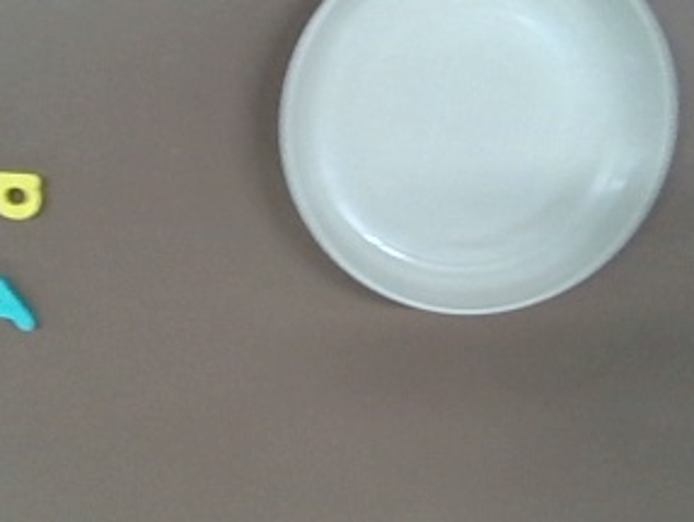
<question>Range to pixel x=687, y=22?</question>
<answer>Looks like 491 mm.</answer>
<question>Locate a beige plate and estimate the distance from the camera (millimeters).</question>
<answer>x=482, y=119, 495 mm</answer>
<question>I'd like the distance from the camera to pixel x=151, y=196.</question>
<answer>Roughly 499 mm.</answer>
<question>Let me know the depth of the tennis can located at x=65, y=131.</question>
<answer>This photo doesn't show any tennis can.</answer>
